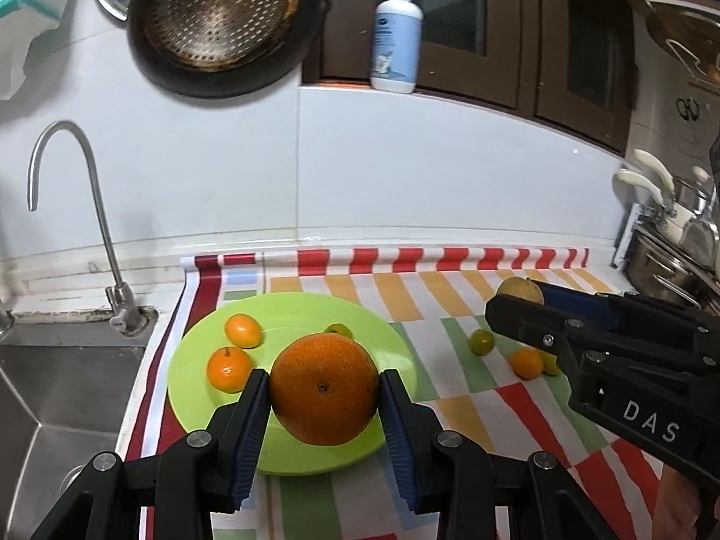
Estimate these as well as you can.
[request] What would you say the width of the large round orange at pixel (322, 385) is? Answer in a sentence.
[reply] Measured across, the large round orange at pixel (322, 385) comes to 1.5 in.
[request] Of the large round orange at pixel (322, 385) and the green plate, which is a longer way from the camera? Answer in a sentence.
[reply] Comparing the green plate and the large round orange at pixel (322, 385), the more distant object is the green plate.
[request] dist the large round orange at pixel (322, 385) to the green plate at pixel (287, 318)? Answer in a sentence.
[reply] The segment joining the large round orange at pixel (322, 385) and the green plate at pixel (287, 318) has a length of 10.0 in.
